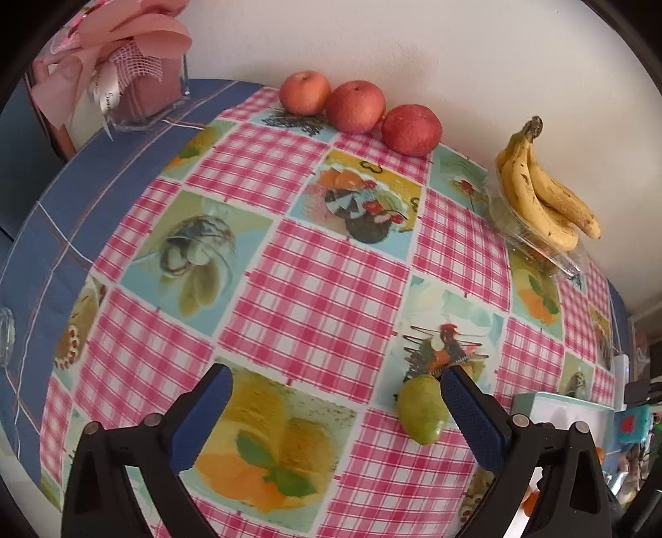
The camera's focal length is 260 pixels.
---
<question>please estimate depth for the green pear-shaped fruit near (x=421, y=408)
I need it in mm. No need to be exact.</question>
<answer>152 mm.</answer>
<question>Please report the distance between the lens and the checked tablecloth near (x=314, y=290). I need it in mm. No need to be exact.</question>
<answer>202 mm.</answer>
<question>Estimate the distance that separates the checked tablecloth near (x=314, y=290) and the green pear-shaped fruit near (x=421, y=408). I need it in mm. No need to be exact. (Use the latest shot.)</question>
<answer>120 mm.</answer>
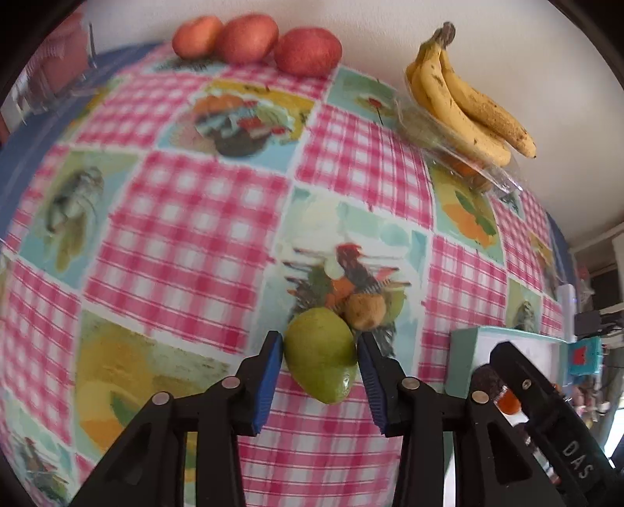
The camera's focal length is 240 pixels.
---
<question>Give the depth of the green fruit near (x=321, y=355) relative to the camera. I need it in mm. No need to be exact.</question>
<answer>106 mm.</answer>
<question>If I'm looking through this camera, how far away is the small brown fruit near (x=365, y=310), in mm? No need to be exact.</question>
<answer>137 mm.</answer>
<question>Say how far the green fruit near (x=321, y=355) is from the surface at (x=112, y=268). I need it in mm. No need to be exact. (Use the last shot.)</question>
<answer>144 mm.</answer>
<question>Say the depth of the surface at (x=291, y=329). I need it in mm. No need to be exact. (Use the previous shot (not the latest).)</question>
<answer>189 mm.</answer>
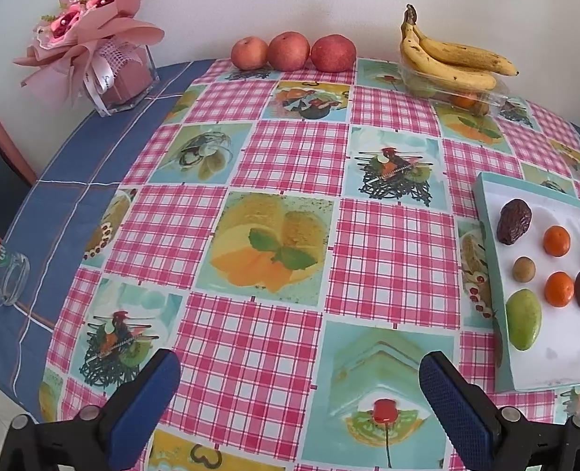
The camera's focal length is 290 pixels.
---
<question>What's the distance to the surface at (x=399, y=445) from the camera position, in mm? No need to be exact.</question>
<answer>164 mm.</answer>
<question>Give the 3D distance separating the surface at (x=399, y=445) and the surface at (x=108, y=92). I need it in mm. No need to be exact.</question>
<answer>673 mm.</answer>
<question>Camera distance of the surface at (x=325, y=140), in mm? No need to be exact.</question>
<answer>345 mm.</answer>
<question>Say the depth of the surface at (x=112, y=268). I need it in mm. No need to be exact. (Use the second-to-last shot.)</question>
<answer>116 mm.</answer>
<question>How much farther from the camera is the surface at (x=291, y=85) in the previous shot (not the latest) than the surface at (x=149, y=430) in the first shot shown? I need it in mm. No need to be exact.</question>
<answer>149 mm.</answer>
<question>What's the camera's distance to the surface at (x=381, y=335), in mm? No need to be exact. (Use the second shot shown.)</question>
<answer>157 mm.</answer>
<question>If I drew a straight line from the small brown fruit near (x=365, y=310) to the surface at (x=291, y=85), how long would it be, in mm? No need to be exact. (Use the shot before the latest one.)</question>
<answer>244 mm.</answer>
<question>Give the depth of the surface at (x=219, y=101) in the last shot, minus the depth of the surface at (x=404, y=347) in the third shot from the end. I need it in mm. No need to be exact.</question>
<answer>220 mm.</answer>
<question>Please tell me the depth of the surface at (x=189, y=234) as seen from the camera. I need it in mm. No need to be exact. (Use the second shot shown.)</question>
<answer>138 mm.</answer>
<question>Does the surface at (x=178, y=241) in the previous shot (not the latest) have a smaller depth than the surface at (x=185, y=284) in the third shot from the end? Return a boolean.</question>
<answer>True</answer>
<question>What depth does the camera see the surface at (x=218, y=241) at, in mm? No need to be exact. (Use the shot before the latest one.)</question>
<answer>142 mm.</answer>
